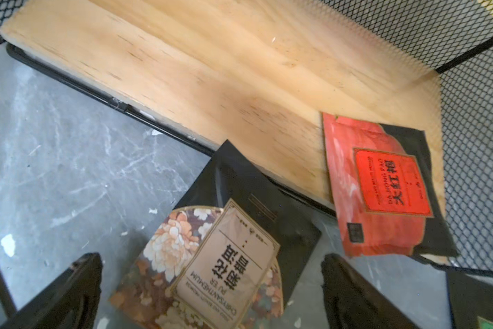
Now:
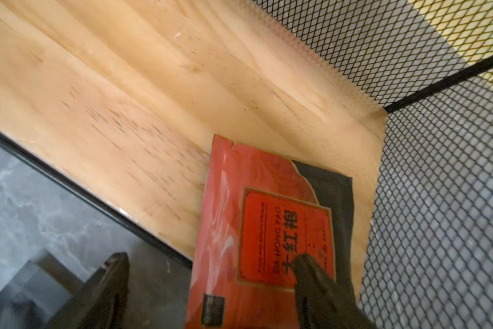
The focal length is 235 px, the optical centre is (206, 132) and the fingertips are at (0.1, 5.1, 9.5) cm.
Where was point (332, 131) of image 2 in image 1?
[400, 96]
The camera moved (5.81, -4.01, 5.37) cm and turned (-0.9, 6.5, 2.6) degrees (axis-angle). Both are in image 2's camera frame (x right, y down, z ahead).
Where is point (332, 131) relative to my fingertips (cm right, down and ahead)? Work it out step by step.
In image 1: (400, 96)
Lens distortion: small
With the camera's turn undone = (400, 96) rotated by (0.9, -6.5, -2.6) degrees = (358, 88)
Shift in y = 88 - 131 = -43 px
Pixels from centre = 88 - 132 = -44 px
Depth = (focal length * move down - pixels from centre * move ahead) / shift = (235 * (-4.01) - (-44) * 5.37) / (-43) = (-942.35 - (-236.28)) / (-43) = -706.07 / (-43) = 16.4 cm
Right of the camera = (x - centre x) * depth / focal length = (332 - 206) * 16.4 / 235 = 8.8 cm
Down from the camera = (y - centre y) * depth / focal length = (131 - 132) * 16.4 / 235 = -0.1 cm
Offset = (right, down, depth) - fingertips = (8.8, -0.1, 16.4) - (0.1, 5.1, 9.5) = (8.7, -5.2, 6.9) cm
Would closing now pinch that exact spot? no
